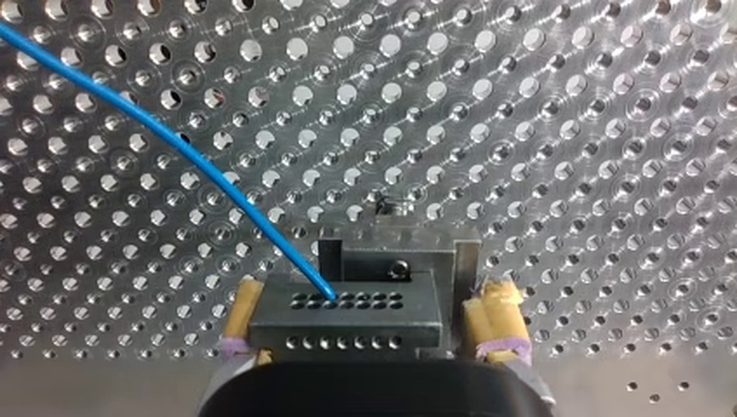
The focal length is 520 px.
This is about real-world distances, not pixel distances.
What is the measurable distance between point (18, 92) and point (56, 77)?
2.0 cm

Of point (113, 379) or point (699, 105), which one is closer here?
point (699, 105)

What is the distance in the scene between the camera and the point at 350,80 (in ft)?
0.775

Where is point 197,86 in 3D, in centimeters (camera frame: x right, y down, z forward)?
(-7.9, -6.2, 23.9)

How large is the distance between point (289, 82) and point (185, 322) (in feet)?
0.502

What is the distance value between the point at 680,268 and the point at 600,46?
0.129 m

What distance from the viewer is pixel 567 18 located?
0.720 feet

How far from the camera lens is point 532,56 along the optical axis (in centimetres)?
22.7

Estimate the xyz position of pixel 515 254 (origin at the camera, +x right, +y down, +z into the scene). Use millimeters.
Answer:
(76, 16, 274)

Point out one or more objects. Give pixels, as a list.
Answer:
- dark bracket [374,252]
- black connector [343,317]

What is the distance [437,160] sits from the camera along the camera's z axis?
0.251 metres

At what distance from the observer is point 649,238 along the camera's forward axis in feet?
0.877

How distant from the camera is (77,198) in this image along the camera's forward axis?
265 millimetres

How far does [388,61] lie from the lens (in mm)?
231

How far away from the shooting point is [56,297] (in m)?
0.297

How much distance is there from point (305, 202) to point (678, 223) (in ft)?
0.615

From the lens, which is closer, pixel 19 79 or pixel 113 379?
pixel 19 79
